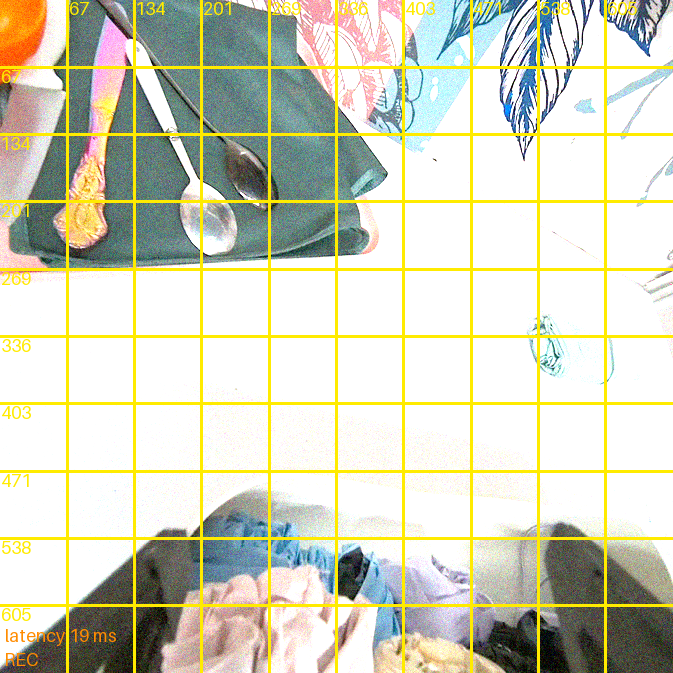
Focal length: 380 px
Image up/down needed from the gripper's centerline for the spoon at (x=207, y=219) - Up
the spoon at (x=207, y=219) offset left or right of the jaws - Left by 11.6 centimeters
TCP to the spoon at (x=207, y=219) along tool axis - 21.3 centimeters
